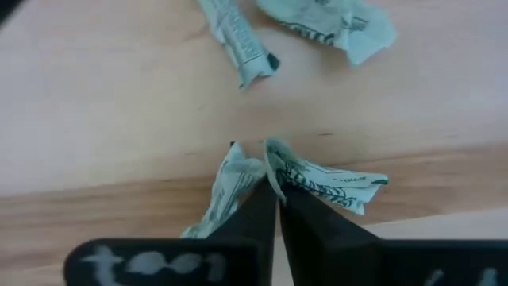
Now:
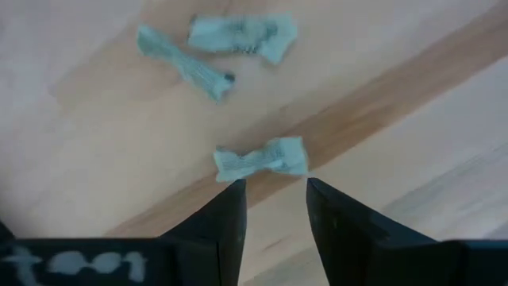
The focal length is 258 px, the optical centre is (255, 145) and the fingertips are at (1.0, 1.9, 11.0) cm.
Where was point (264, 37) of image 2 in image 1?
[349, 26]
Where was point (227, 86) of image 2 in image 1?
[266, 70]
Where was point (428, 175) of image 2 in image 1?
out of view
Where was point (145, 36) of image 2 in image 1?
out of view
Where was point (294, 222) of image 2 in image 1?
out of view
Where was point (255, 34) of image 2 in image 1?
[337, 17]
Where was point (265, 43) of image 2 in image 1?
[347, 34]
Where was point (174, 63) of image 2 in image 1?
[206, 7]
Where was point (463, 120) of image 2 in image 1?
out of view
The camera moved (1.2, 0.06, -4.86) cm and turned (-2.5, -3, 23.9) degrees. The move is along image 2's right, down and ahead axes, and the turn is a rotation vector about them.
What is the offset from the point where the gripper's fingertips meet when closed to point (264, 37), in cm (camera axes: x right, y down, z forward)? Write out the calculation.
In image 1: (349, 26)
Lens distortion: small
Corrected for the turn = (349, 26) rotated by (2.5, 3, -23.9) degrees = (305, -22)
Disparity in y = -22 − 37 = -59 px
Pixels from centre = -22 − 145 = -167 px
Depth = (focal length × move down − pixels from centre × move ahead) / disparity = (258 × 0.06 − (-167) × (-4.86)) / (-59) = (15.48 − 811.62) / (-59) = -796.14 / (-59) = 13.5 cm
Right of the camera = (x − centre x) × depth / focal length = (264 − 255) × 13.5 / 258 = 0.5 cm
Down from the camera = (y − centre y) × depth / focal length = (37 − 145) × 13.5 / 258 = -5.7 cm
From the fingertips = (right, down, depth) − fingertips = (0.5, -5.7, 13.5) − (1.0, 1.9, 11.0) = (-0.5, -7.6, 2.5) cm
If I closed now, would that point be between the fingertips? no
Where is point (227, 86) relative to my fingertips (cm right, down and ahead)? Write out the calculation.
In image 1: (266, 70)
Lens distortion: small
Corrected for the turn = (266, 70) rotated by (2.5, 3, -23.9) degrees = (245, 57)
Disparity in y = 57 − 86 = -29 px
Pixels from centre = 57 − 145 = -88 px
Depth = (focal length × move down − pixels from centre × move ahead) / disparity = (258 × 0.06 − (-88) × (-4.86)) / (-29) = (15.48 − 427.68) / (-29) = -412.2 / (-29) = 14.2 cm
Right of the camera = (x − centre x) × depth / focal length = (227 − 255) × 14.2 / 258 = -1.5 cm
Down from the camera = (y − centre y) × depth / focal length = (86 − 145) × 14.2 / 258 = -3.2 cm
From the fingertips = (right, down, depth) − fingertips = (-1.5, -3.2, 14.2) − (1.0, 1.9, 11.0) = (-2.5, -5.1, 3.2) cm
If I closed now, would that point be between the fingertips? no
